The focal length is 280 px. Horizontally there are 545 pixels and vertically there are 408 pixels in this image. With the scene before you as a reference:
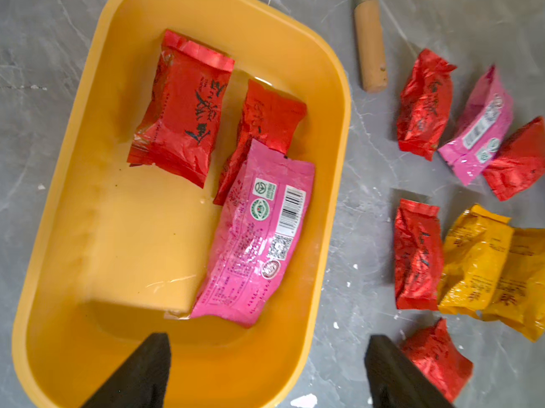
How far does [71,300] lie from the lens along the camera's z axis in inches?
7.11

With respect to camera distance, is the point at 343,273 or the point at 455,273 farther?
the point at 455,273

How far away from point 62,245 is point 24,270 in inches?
2.51

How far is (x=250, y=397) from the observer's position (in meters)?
0.186

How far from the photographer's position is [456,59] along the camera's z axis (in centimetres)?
34.3

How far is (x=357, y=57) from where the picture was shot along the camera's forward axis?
0.945ft

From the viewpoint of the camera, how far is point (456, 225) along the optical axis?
1.040ft

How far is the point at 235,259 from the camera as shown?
19.3 cm

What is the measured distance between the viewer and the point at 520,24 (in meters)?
0.392

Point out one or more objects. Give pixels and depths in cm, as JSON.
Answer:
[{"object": "storage box", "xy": [129, 230], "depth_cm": 20.7}]

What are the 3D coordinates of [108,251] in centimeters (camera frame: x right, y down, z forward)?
(-12.0, 3.2, 20.2)

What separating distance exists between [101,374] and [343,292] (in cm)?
20.6

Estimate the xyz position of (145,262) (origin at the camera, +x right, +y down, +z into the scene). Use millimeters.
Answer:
(-96, 41, 211)

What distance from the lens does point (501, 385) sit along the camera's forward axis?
37.1 centimetres

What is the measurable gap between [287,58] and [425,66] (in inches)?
5.96

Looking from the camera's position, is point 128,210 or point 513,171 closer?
point 128,210

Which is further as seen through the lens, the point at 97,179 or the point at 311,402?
the point at 311,402

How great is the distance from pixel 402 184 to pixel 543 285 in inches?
7.11
